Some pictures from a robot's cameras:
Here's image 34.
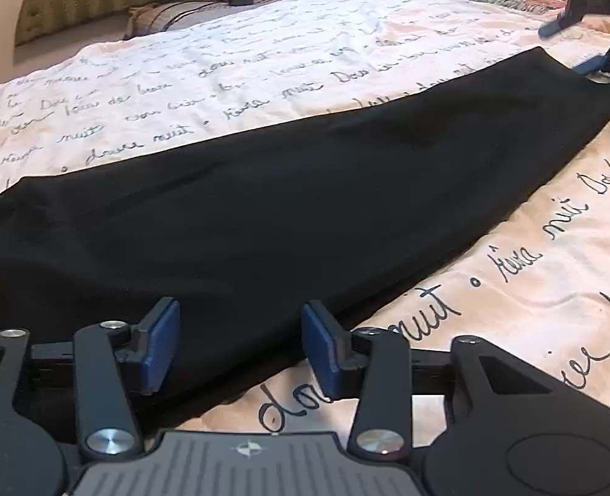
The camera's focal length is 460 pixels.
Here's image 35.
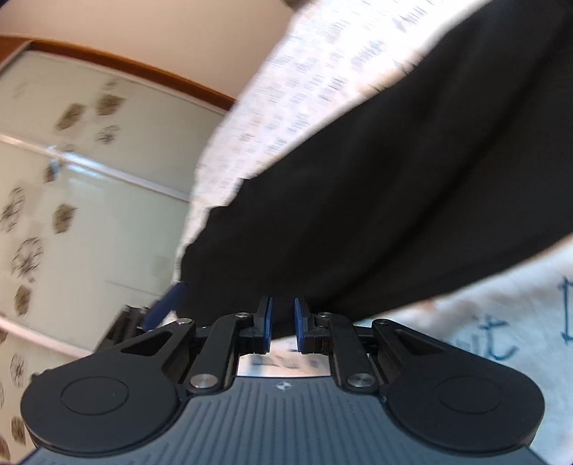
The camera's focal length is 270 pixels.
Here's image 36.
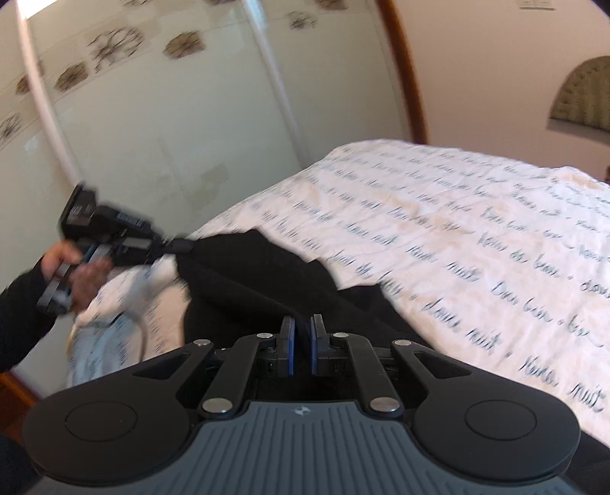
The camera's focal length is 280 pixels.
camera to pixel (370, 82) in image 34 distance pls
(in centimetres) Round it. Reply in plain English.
That's 41 cm.
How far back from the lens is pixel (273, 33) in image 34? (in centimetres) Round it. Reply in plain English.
Maybe 60 cm.
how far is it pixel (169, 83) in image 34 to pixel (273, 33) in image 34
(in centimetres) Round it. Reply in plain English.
Estimated: 22 cm.
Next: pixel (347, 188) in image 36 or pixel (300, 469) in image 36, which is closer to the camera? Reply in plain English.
Going with pixel (300, 469) in image 36.
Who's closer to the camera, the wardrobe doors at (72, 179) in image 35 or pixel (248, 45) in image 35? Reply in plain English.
The wardrobe doors at (72, 179) in image 35, I think.
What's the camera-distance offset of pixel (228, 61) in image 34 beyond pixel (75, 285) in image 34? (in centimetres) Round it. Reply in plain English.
Something like 31 cm.
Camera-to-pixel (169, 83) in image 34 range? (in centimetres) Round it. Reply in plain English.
Somewhere near 46 cm.
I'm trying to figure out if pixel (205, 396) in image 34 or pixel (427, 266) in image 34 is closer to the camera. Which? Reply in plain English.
It's pixel (205, 396) in image 34.
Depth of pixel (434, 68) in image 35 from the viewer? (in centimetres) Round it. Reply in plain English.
Around 12 cm.
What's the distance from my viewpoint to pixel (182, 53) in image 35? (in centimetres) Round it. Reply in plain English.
It's roughly 122 cm from the lens.
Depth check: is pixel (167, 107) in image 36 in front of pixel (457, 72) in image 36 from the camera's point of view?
Yes.
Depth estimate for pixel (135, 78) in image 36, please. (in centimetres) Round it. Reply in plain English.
About 64 cm.
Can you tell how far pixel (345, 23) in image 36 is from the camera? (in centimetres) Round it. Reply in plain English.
I'd estimate 99 cm.
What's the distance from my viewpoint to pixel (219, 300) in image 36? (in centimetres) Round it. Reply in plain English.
I'd estimate 29 cm.
